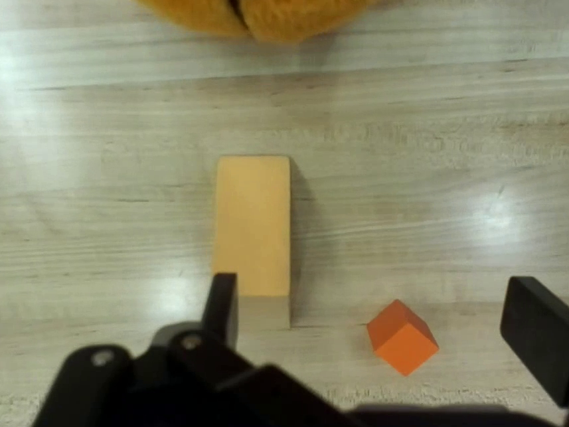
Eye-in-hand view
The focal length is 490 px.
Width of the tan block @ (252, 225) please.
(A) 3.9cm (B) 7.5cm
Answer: A
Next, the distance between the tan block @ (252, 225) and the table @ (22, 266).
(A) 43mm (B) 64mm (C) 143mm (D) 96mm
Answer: C
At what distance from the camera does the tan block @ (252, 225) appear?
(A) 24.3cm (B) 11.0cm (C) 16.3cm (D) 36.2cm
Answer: A
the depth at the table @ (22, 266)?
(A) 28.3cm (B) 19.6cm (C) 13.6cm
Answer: A
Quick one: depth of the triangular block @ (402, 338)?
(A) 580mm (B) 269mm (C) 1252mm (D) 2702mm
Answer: B
